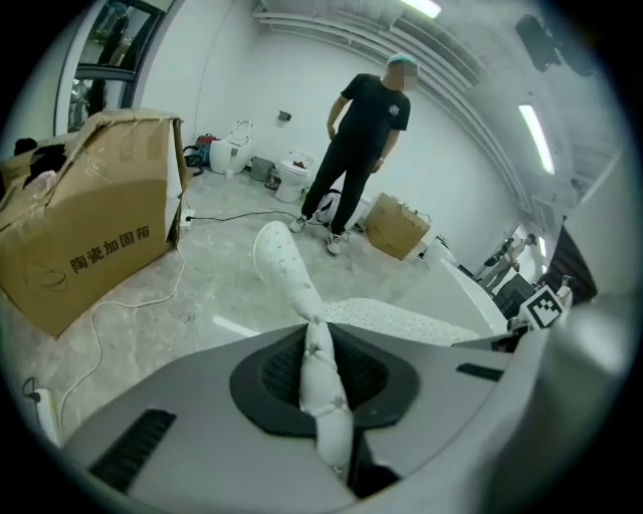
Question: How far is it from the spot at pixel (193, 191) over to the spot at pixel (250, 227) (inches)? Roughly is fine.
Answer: 31 inches.

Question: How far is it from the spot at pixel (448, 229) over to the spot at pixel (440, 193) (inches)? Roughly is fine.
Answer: 33 inches.

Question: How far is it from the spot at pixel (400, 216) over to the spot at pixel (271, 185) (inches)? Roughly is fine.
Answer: 71 inches.

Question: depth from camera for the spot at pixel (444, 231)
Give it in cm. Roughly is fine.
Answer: 259 centimeters.

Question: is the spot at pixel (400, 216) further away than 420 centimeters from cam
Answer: No.

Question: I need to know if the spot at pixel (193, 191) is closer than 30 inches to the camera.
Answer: No.

